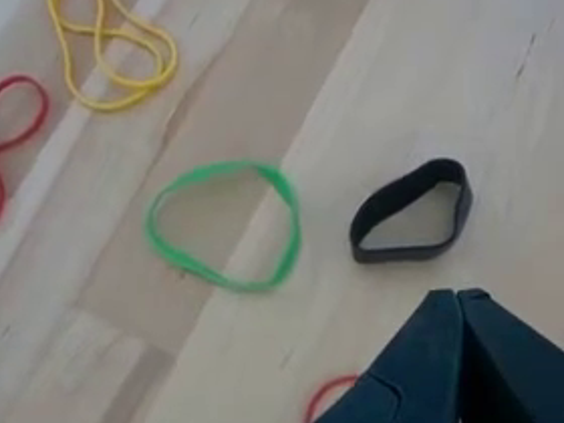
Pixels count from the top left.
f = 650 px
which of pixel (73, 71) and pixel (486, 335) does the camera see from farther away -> pixel (73, 71)
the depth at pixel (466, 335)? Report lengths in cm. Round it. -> about 8 centimetres
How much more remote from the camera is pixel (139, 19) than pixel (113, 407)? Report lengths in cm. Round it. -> about 5 centimetres
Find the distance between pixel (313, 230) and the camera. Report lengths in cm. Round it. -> about 26 centimetres
